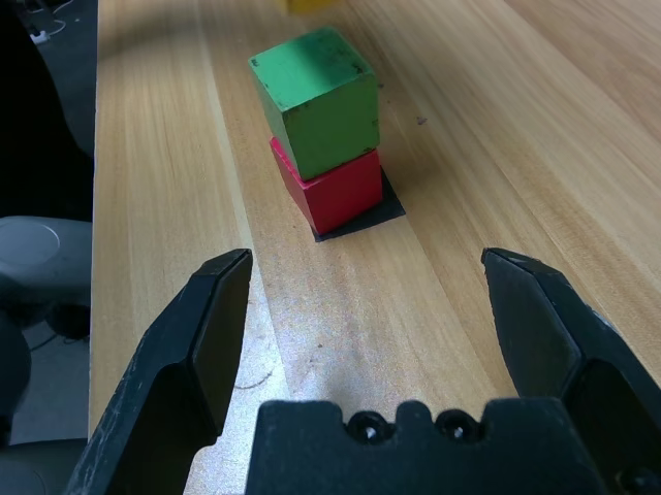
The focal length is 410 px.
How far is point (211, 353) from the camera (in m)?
0.09
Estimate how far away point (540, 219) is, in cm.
19.6
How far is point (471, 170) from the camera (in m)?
0.22
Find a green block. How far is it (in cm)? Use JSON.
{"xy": [317, 92], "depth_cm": 15.0}
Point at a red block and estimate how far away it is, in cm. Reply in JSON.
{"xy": [332, 198], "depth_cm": 19.2}
